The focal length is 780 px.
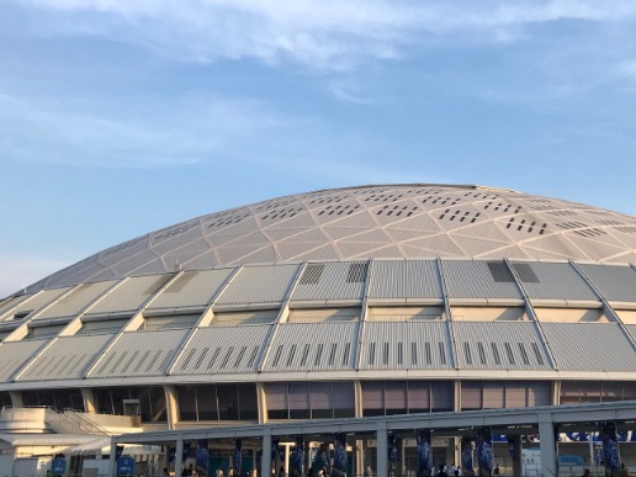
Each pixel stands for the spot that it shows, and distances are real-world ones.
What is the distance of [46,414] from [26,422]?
0.98m

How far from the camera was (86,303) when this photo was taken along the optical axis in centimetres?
5032

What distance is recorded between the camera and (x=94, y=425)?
41.1m

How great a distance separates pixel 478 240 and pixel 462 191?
12693 mm

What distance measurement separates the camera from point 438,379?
35.3 meters

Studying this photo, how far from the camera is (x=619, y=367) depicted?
35.0 meters

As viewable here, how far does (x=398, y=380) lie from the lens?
117 ft

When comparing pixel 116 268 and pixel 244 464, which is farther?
pixel 116 268

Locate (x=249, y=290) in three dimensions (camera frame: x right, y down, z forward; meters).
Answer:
(-3.85, 2.94, 44.92)

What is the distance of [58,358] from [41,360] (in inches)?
41.7

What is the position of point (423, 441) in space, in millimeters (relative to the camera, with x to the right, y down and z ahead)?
(3535, 6799, 26076)

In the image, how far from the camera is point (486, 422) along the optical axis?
23.8 metres

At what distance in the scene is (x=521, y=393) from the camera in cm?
3517

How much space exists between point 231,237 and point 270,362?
60.5 ft

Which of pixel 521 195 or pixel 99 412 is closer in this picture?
pixel 99 412

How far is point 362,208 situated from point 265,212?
321 inches

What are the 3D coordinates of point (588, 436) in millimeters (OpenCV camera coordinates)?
(11781, 8655, 33421)

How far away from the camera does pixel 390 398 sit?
35.8 m

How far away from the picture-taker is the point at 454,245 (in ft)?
154

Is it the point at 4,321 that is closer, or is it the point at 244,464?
the point at 244,464

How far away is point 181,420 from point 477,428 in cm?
1936

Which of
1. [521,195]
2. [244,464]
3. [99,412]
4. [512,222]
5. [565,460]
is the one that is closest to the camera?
[565,460]

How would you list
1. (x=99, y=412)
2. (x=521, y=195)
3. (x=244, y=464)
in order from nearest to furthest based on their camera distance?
(x=244, y=464) → (x=99, y=412) → (x=521, y=195)
